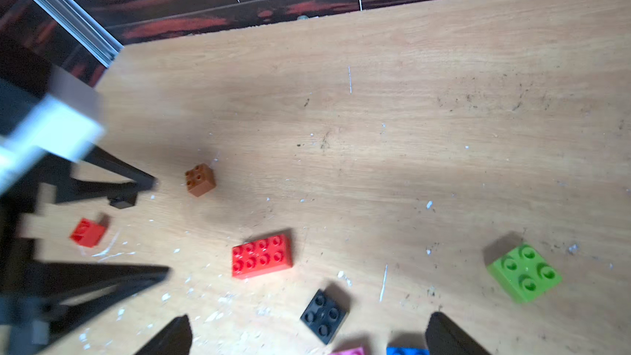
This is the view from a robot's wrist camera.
**Question:** Q: lateral offset of the green brick seen at column 522, row 270 from the end effector's fingertips. Report lengths in centimeters. Reply in plain English.
**Answer:** 17.0cm right, roughly.

**Question:** L/R offset to the orange-brown brick seen at column 198, row 177 from the tips? Report lengths in centimeters. Reply in plain English.
**Answer:** Something like 14.5cm left.

**Question:** In the direction the gripper is pointing, how far off is the green brick seen at column 522, row 270? Report lengths in centimeters. Reply in plain English.
**Answer:** That'd be 8.4cm.

